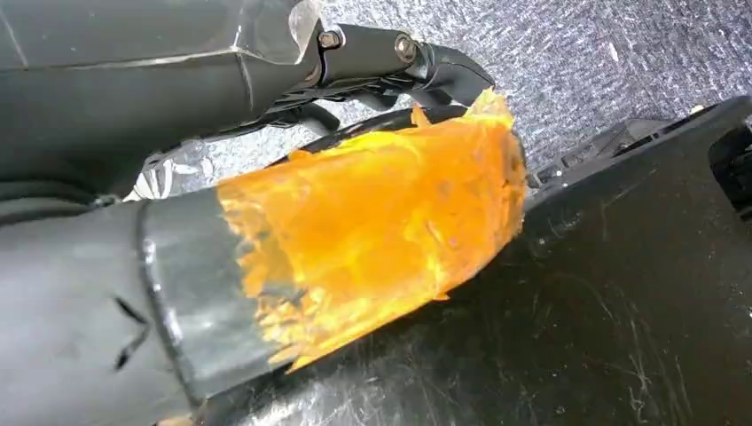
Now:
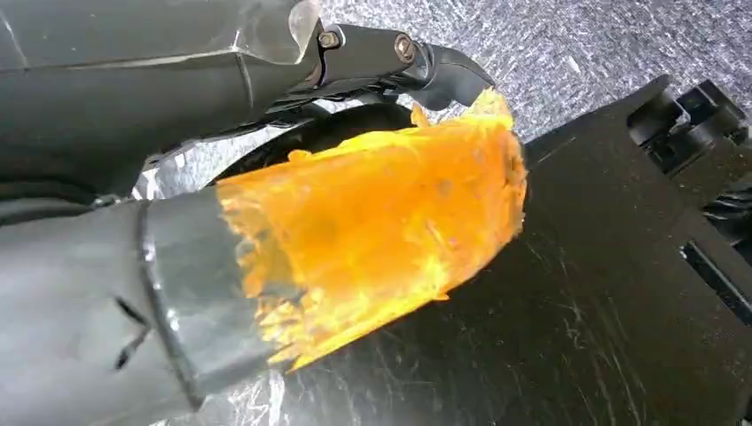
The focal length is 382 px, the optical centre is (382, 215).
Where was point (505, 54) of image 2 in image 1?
[541, 31]
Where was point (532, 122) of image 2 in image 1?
[558, 108]
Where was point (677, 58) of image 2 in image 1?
[726, 59]
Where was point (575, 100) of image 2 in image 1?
[607, 91]
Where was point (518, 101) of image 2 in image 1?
[546, 84]
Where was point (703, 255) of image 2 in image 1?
out of view
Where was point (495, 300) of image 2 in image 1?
[559, 361]
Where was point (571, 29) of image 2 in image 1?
[617, 13]
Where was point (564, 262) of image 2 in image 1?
[634, 319]
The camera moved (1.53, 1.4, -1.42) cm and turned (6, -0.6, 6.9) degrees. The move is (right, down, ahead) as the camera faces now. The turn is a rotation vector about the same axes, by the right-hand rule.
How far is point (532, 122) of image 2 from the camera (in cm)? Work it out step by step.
Match in image 1: (558, 108)
Lens distortion: small
Corrected for the turn = (558, 108) rotated by (-6, 0.6, -6.9) degrees = (547, 130)
Shift in x = 547 - 532 = 15 px
Pixels from centre = 547 - 382 = 165 px
Depth = (focal length * move right - pixels from centre * move ahead) / shift = (382 * 1.53 - 165 * (-1.42)) / 15 = (584.46 - (-234.3)) / 15 = 818.76 / 15 = 54.6 cm
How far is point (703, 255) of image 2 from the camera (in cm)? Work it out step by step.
Match in image 1: out of view, so can't triangulate
Estimated depth: about 11.6 cm
